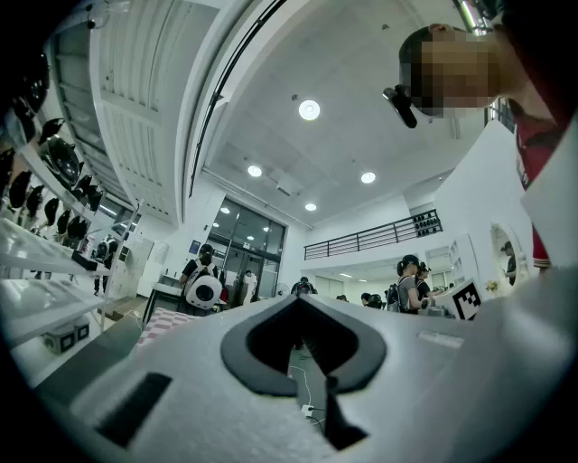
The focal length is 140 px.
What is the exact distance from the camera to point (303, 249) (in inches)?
306.26

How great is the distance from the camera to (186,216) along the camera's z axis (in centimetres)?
424.5

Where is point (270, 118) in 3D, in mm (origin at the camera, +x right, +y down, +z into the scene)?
(-777, -3740, 3832)

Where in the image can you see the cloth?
(161,319)

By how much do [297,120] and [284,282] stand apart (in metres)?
6.659

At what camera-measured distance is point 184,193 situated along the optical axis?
8.645 ft

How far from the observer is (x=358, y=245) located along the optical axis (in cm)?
536.0

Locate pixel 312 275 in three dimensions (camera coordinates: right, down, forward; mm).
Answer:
(1020, 2518, 7274)

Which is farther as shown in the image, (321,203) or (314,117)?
(321,203)

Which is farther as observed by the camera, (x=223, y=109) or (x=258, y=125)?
(x=258, y=125)

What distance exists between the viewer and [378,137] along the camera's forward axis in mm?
3731

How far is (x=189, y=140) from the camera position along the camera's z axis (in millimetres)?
1503

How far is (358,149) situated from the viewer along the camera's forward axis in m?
4.303

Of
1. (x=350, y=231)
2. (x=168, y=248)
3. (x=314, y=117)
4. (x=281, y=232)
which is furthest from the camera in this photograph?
(x=281, y=232)

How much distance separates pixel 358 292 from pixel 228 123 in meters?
10.695

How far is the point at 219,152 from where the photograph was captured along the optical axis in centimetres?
505.5

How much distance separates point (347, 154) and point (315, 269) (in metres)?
5.271

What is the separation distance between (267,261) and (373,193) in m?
5.969
